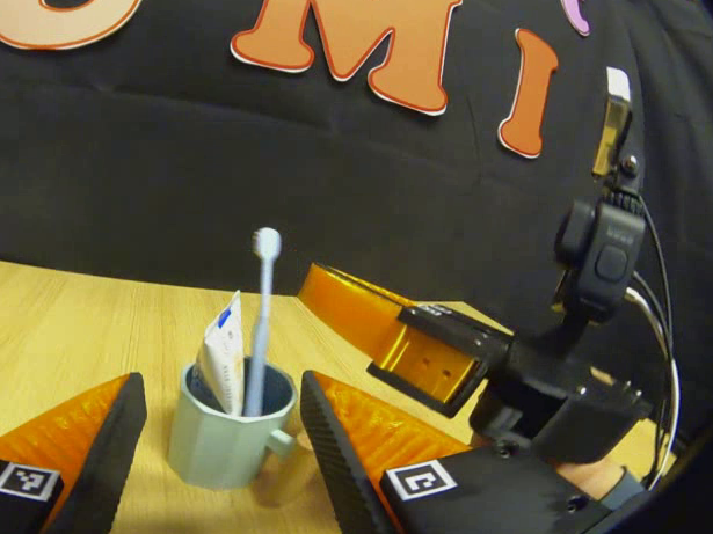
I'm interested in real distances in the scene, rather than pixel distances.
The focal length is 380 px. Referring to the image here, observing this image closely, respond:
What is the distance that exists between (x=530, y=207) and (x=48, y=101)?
3.016 ft

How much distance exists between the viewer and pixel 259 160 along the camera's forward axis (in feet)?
1.62

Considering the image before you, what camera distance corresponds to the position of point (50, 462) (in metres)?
0.06

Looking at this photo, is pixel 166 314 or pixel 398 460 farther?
pixel 166 314

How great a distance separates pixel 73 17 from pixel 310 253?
1.814 ft

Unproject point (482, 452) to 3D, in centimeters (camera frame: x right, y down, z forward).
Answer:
(4.1, 5.7, 8.8)

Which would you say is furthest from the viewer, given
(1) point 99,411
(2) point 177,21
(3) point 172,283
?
(3) point 172,283

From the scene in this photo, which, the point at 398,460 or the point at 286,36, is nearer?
the point at 398,460

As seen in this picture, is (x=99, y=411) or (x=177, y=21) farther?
(x=177, y=21)

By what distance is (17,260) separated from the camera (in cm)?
39.8

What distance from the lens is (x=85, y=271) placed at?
459 millimetres

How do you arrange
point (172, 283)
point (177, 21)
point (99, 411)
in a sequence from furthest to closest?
point (172, 283)
point (177, 21)
point (99, 411)

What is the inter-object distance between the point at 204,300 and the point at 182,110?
320mm

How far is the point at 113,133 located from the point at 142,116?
5.0 cm

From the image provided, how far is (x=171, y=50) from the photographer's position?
36.7cm

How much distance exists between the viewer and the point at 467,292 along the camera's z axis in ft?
2.60

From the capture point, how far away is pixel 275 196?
20.84 inches

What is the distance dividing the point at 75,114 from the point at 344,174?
413mm

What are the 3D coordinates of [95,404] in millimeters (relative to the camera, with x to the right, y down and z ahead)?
(-82, 57, 95)

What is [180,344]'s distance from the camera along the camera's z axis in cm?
39.7

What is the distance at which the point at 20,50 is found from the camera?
261 mm

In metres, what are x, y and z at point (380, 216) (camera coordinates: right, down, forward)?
(0.043, -0.095, 0.623)

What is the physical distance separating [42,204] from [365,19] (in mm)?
591
